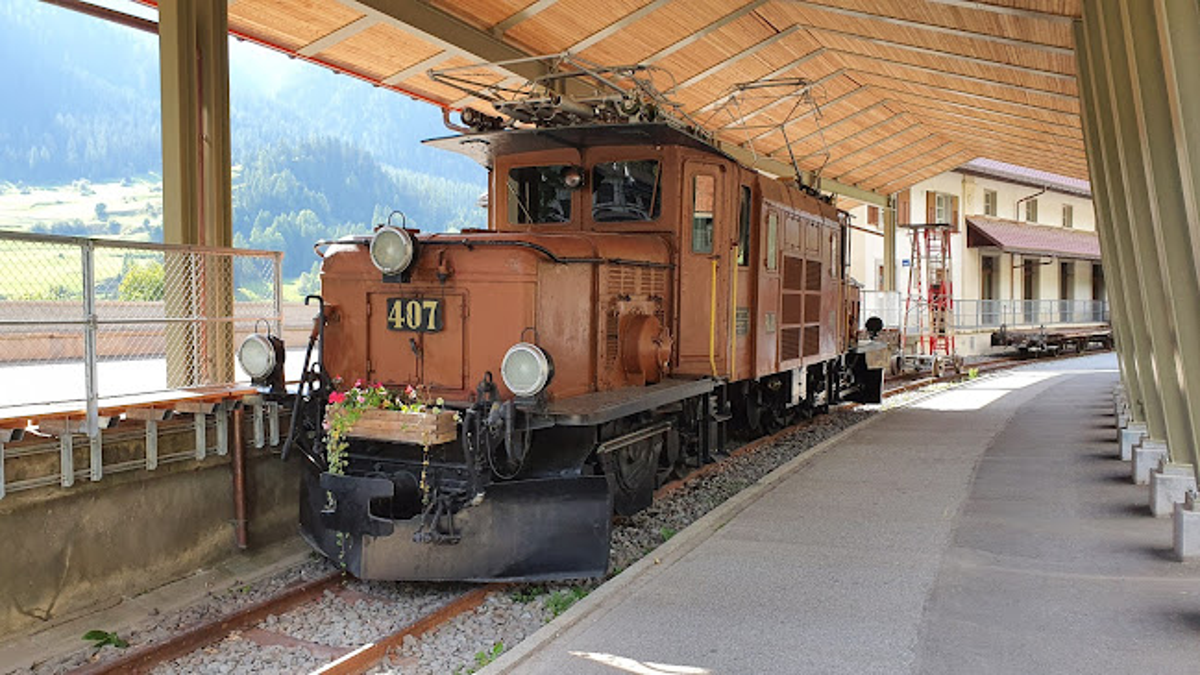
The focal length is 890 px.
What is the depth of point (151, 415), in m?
5.74
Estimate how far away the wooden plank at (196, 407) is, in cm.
599.4
